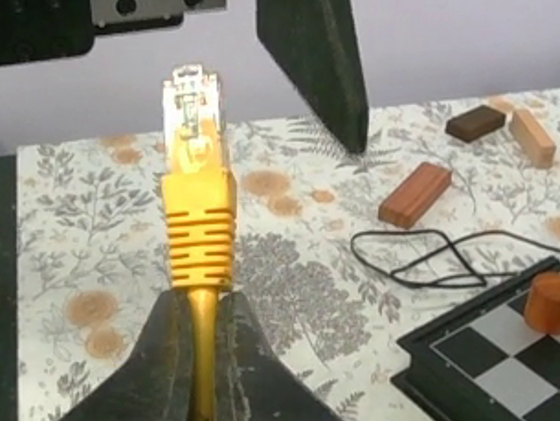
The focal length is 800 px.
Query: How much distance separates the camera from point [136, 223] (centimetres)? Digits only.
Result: 67.9
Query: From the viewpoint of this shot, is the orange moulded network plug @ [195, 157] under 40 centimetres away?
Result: yes
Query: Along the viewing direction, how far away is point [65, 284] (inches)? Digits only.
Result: 24.0
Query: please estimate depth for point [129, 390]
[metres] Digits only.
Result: 0.094
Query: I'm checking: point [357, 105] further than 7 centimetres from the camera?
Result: yes
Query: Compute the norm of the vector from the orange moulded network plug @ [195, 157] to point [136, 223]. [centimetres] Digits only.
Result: 54.1
